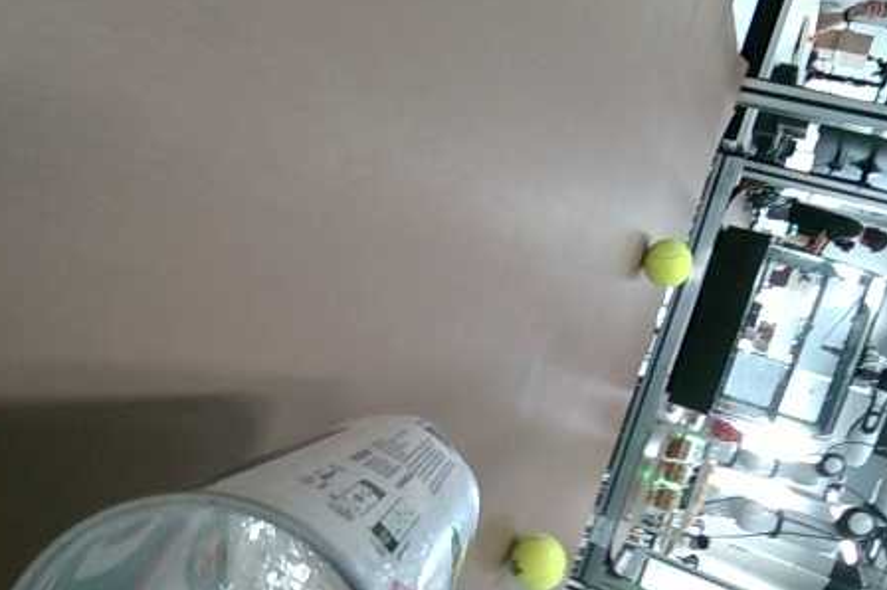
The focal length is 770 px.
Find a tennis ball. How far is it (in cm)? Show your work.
Location: (537, 557)
Edges: (525, 536), (552, 589)
Size in pixels = √((552 - 525)² + (589 - 536)²) = 59 px
Actual size ≈ 7.0 cm
Depth = focal length · actual size / size in pixels = 770 · 7.0 / 59 = 91.4 cm
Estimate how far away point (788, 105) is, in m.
1.380
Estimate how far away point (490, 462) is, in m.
0.697
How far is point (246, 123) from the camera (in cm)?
26.2
